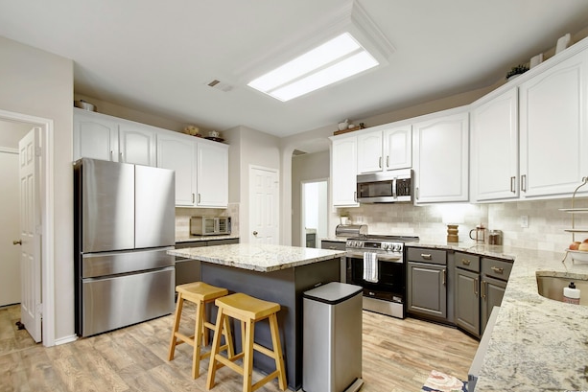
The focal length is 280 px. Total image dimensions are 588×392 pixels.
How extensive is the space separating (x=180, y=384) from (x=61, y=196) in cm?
202

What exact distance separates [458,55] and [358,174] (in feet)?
6.06

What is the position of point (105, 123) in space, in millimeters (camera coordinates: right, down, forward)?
(-2298, -886, 3469)

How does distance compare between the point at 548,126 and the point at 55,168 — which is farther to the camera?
the point at 55,168

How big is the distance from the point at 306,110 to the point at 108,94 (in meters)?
2.49

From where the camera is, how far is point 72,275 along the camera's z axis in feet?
8.89

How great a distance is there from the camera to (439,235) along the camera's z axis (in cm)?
357

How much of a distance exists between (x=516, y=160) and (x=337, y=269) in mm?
1868

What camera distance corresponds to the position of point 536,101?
228 cm

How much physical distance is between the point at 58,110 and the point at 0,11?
79 centimetres

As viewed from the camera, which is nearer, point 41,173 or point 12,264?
point 41,173

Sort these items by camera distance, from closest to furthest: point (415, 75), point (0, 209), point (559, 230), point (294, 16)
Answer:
point (294, 16) < point (559, 230) < point (415, 75) < point (0, 209)

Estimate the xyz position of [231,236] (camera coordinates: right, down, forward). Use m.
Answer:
(-1.01, 0.66, 4.60)

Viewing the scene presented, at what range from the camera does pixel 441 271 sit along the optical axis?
3000 millimetres

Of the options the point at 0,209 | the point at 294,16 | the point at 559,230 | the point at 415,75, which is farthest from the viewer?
the point at 0,209

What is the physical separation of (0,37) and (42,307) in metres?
2.33

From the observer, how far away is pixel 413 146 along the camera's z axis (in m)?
3.53

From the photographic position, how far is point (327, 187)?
22.3ft

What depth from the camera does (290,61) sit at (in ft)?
8.14

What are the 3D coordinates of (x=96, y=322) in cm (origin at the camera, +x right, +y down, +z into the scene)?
(-195, 125, 280)

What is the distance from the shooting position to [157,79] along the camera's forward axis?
309 centimetres

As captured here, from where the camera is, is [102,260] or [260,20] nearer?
[260,20]

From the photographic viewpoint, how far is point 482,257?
8.55ft
